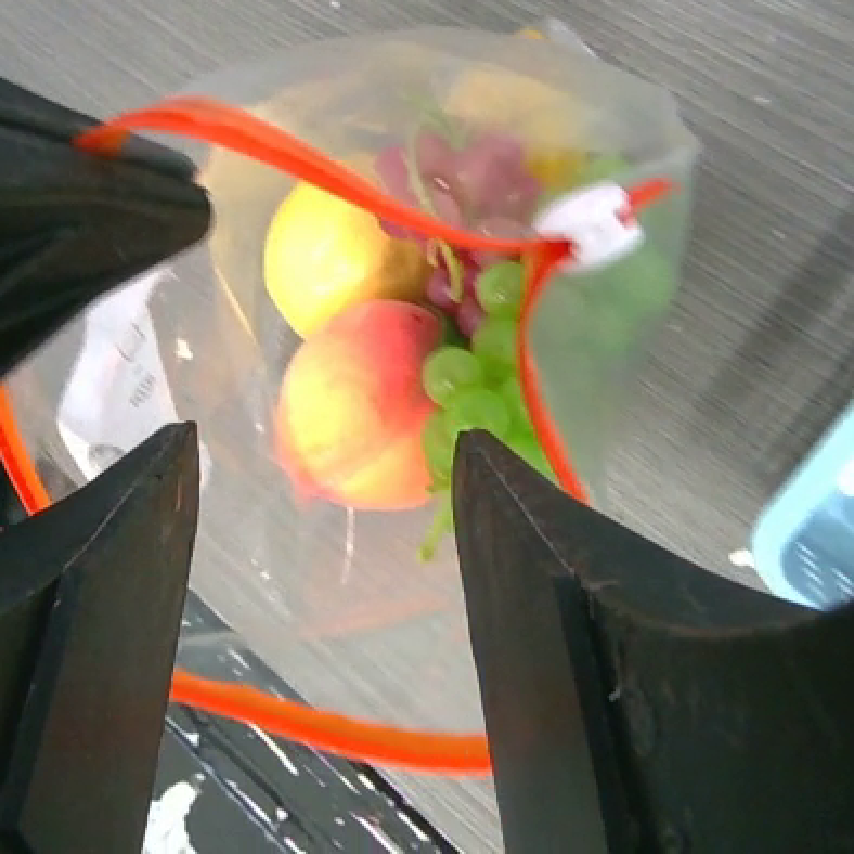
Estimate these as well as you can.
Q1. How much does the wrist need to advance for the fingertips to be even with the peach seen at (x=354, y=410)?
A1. 0.081 m

